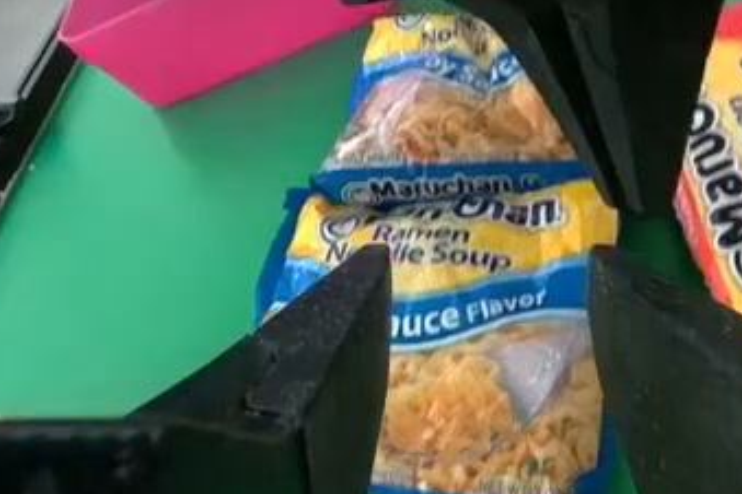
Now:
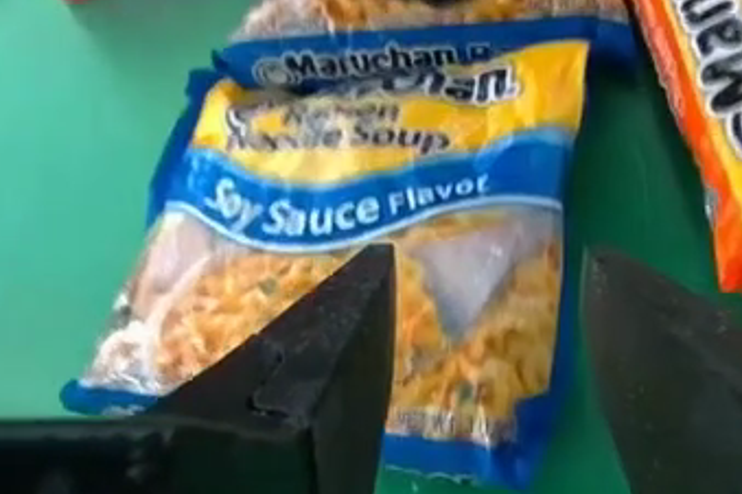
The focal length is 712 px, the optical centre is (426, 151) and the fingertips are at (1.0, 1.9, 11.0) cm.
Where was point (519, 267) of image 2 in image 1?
[572, 368]
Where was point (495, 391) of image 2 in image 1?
[556, 466]
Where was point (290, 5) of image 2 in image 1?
[375, 140]
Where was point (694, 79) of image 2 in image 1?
[705, 221]
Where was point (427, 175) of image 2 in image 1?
[497, 290]
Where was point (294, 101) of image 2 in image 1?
[379, 220]
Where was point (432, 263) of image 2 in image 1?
[503, 362]
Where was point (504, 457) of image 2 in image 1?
out of view
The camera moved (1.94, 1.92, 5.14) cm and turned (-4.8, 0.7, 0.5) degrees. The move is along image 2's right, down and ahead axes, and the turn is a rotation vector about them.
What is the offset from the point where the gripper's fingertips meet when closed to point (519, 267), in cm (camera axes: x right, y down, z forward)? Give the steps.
Match in image 1: (572, 368)
Lens distortion: small
With the camera's turn undone = (572, 368) rotated by (4.8, -0.7, -0.5) degrees = (562, 303)
Disparity in x = 562 - 519 = 43 px
Pixels from centre = 562 - 426 = 136 px
Depth = (focal length * move right - pixels from centre * move ahead) / disparity = (712 * 1.94 - 136 * 5.14) / 43 = (1381.28 - 699.04) / 43 = 682.24 / 43 = 15.9 cm
Right of the camera = (x - centre x) * depth / focal length = (519 - 426) * 15.9 / 712 = 2.1 cm
Down from the camera = (y - centre y) * depth / focal length = (267 - 151) * 15.9 / 712 = 2.6 cm
From the fingertips = (right, down, depth) - fingertips = (2.1, 2.6, 15.9) - (1.0, 1.9, 11.0) = (1.1, 0.7, 4.9) cm
Would closing now pinch that exact spot? no
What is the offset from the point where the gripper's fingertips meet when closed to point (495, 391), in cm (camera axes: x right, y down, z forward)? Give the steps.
Match in image 1: (556, 466)
Lens distortion: small
With the camera's turn undone = (556, 466) rotated by (4.8, -0.7, -0.5) degrees = (545, 395)
Disparity in x = 545 - 495 = 50 px
Pixels from centre = 545 - 426 = 119 px
Depth = (focal length * move right - pixels from centre * move ahead) / disparity = (712 * 1.94 - 119 * 5.14) / 50 = (1381.28 - 611.66) / 50 = 769.62 / 50 = 15.4 cm
Right of the camera = (x - centre x) * depth / focal length = (495 - 426) * 15.4 / 712 = 1.5 cm
Down from the camera = (y - centre y) * depth / focal length = (391 - 151) * 15.4 / 712 = 5.2 cm
From the fingertips = (right, down, depth) - fingertips = (1.5, 5.2, 15.4) - (1.0, 1.9, 11.0) = (0.5, 3.3, 4.4) cm
Would closing now pinch that exact spot? no
